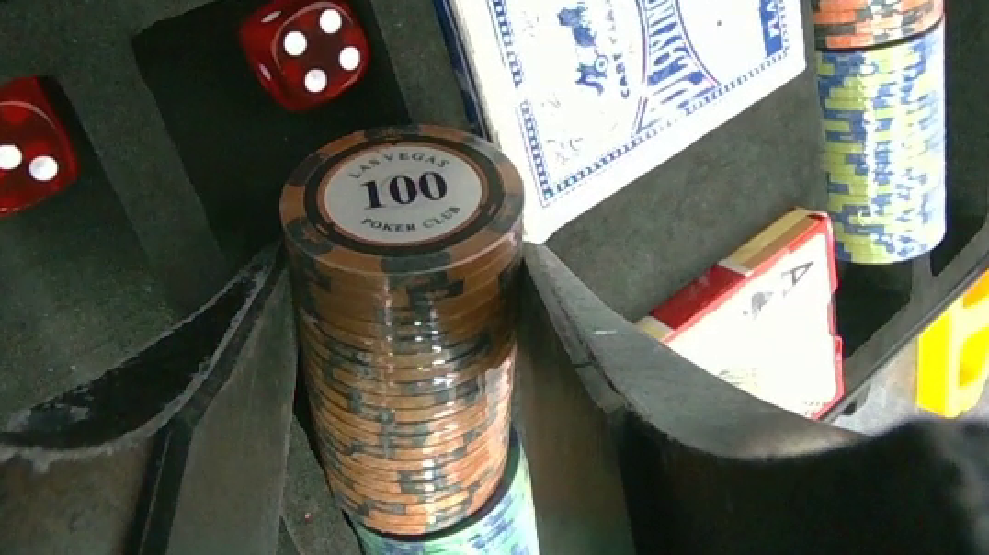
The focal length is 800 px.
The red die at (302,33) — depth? 13.4 centimetres
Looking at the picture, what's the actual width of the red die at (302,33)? 1.9 centimetres
